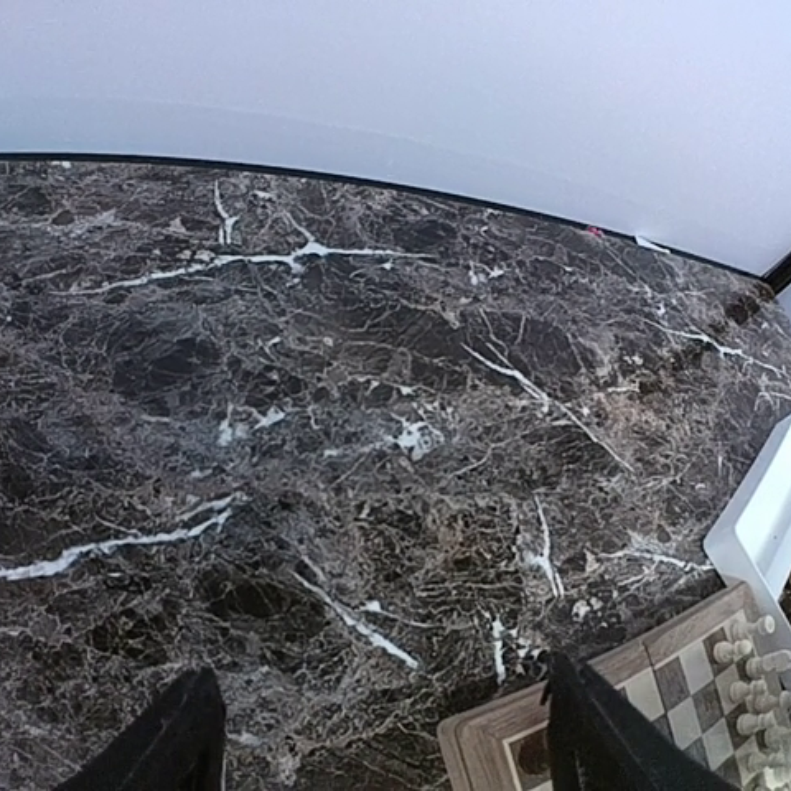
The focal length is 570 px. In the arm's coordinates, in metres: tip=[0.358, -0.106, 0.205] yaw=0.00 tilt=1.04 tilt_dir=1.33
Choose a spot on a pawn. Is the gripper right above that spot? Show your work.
Pawn: pixel (725, 651)
Going straight down, the gripper lands at: (242, 710)
Gap right in the picture: about 0.327 m
Gap up in the picture: about 0.015 m
Picture right, in the arm's axes = (cos(yaw), sin(yaw)) = (cos(0.00), sin(0.00)) = (1.000, 0.000)
Picture up, in the arm's axes = (-sin(yaw), cos(yaw)) = (0.000, 1.000)
Move = gap right * picture right + gap up * picture up = 0.327 * (1.000, 0.000) + 0.015 * (0.000, 1.000) = (0.327, 0.015) m
Goal = tip + move = (0.358, -0.106) + (0.327, 0.015) = (0.685, -0.091) m
Distance to move = sqrt(0.327^2 + 0.015^2) = 0.327 m
Lined up (within 0.02 m)? 0.327 >= 0.02, so no
